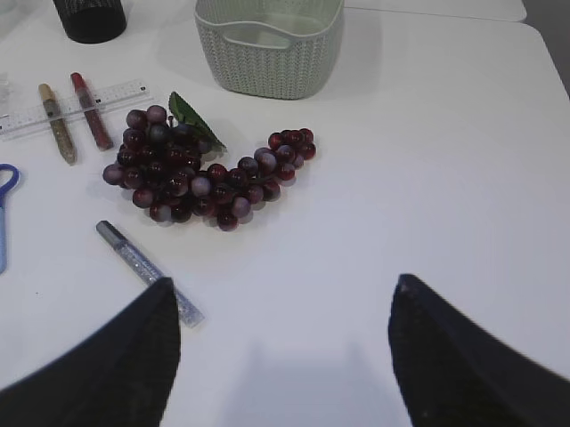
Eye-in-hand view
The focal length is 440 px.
Q1. For alignment with the silver glitter glue stick, would you move the gripper left or right? Use a full sentence.
A1. Measured against the claw, the silver glitter glue stick lies left.

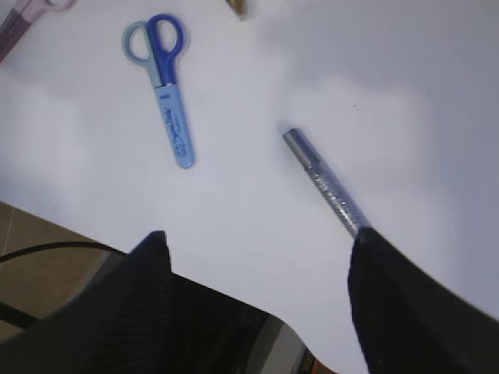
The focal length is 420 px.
Q2. For alignment with the blue scissors, would you move the gripper left or right? Tell me briefly.
A2. Measured against the claw, the blue scissors lie left.

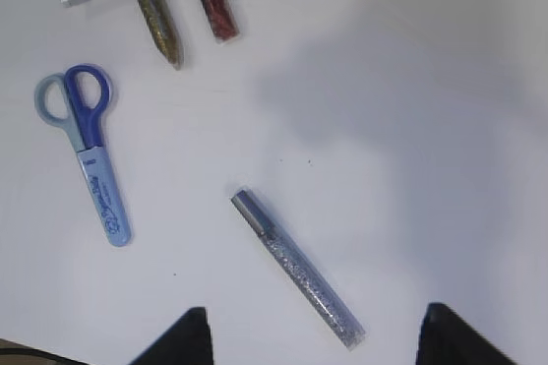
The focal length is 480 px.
Q3. For alignment with the blue scissors, would you move the gripper left or right? Tell me briefly.
A3. Measured against the claw, the blue scissors lie left.

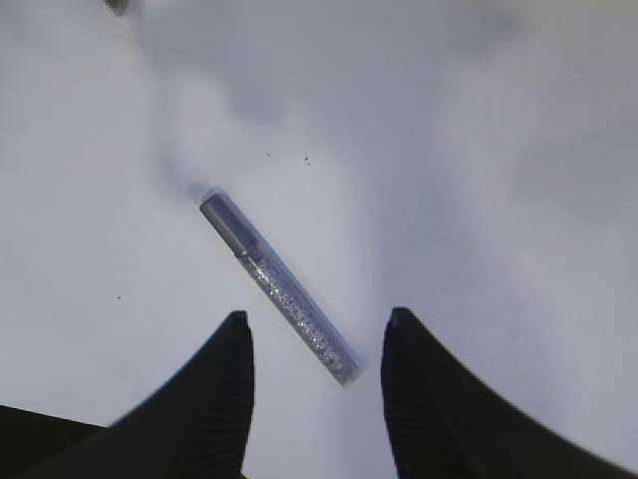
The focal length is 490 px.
Q4. For alignment with the silver glitter glue stick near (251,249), would you move the gripper left or right? Use a full sentence.
A4. Measured against the claw, the silver glitter glue stick lies left.

